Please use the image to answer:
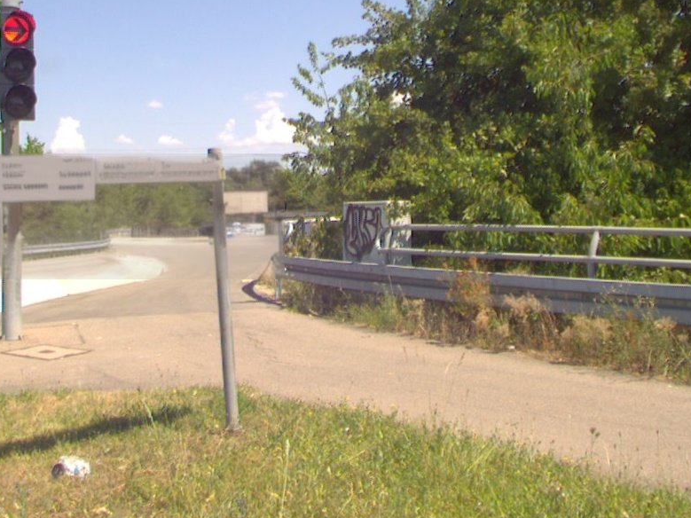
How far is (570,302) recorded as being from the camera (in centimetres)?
776

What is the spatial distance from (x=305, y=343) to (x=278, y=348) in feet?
1.02

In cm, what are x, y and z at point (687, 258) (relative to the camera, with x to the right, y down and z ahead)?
(328, -2, 890)

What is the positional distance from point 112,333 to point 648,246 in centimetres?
554

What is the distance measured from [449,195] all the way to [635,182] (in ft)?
6.41

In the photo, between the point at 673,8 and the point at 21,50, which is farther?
the point at 673,8

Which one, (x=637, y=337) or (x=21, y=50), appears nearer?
(x=637, y=337)

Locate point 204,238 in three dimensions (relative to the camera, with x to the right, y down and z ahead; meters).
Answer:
(-0.81, -0.11, 4.89)

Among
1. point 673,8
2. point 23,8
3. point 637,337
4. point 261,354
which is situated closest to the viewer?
point 637,337

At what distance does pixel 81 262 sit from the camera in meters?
4.44

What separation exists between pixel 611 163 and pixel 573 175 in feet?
5.41

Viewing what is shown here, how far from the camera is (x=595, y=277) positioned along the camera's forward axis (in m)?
7.85

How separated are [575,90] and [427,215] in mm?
2247

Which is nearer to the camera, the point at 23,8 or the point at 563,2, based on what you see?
the point at 23,8

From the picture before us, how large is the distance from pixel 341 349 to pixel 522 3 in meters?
5.45

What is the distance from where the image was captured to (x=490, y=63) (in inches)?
413

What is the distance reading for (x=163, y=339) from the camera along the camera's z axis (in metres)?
9.03

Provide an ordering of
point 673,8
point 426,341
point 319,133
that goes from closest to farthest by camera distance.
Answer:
point 426,341, point 673,8, point 319,133

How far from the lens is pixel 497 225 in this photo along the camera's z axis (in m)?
10.7

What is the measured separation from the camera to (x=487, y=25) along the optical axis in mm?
11319

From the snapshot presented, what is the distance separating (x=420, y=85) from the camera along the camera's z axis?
1183 centimetres

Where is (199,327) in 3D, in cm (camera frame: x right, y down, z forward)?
(-169, 75, 989)

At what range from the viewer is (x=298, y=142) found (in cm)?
1905
